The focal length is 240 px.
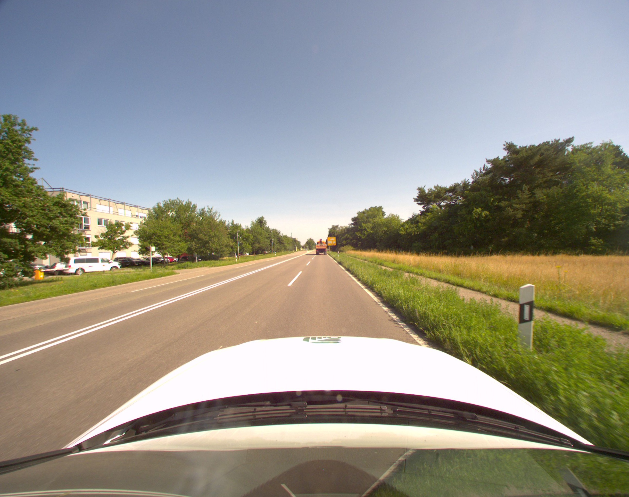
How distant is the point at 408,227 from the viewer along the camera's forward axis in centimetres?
4820

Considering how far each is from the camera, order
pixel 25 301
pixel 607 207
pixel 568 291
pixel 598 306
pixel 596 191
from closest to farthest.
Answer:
pixel 598 306 < pixel 568 291 < pixel 25 301 < pixel 596 191 < pixel 607 207

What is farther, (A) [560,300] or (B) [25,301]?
(B) [25,301]

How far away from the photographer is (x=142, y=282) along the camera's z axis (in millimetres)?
13664

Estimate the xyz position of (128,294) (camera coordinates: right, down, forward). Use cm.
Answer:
(-718, 178, 887)

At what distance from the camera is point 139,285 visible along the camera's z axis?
39.8 feet

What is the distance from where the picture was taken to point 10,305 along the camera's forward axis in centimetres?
825

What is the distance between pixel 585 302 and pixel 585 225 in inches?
1256

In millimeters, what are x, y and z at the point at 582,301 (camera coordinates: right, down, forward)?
(6539, 1333, 5835)

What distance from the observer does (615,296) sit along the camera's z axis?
5.52 metres

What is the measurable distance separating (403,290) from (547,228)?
38.0 meters

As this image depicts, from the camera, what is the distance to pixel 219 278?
1279 centimetres

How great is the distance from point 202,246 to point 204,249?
183 cm

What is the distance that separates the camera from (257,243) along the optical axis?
237 ft

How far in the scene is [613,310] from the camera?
16.9 ft

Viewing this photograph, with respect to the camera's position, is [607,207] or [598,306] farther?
[607,207]

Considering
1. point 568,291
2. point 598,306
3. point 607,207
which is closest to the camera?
point 598,306

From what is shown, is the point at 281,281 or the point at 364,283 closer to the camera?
the point at 364,283

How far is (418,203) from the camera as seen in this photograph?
50.7 metres

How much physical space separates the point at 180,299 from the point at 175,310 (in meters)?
1.67

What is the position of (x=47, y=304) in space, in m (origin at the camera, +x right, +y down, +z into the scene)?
(-8.96, 1.89, 7.78)

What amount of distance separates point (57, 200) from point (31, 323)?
596 inches

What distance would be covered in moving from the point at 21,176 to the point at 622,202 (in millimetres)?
55327
